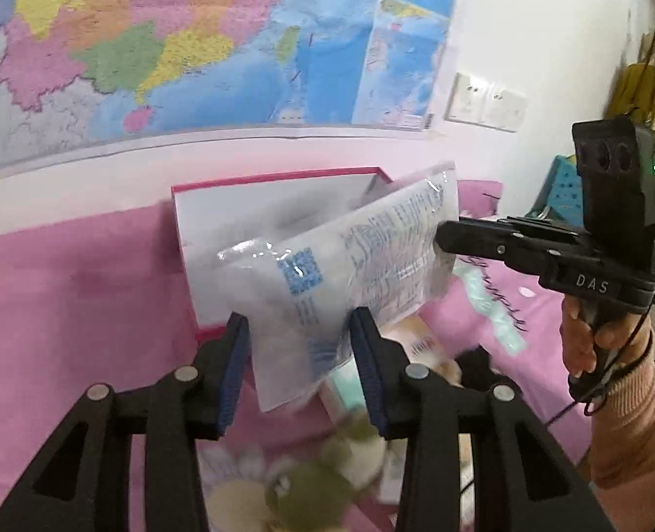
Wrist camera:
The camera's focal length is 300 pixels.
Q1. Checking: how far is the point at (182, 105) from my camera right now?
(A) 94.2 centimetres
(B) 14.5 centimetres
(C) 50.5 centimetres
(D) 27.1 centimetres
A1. (D) 27.1 centimetres

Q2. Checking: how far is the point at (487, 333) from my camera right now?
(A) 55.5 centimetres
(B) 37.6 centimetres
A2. (B) 37.6 centimetres

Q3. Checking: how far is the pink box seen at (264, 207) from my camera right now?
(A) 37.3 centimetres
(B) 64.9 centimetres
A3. (A) 37.3 centimetres

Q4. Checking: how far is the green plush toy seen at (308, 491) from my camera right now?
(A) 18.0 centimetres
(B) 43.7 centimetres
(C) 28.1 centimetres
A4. (A) 18.0 centimetres

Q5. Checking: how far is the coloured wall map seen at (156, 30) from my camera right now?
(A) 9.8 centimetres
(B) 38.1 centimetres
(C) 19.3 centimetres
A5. (C) 19.3 centimetres

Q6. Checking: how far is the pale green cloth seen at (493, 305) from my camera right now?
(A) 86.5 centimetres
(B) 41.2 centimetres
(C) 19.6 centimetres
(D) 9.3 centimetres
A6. (B) 41.2 centimetres

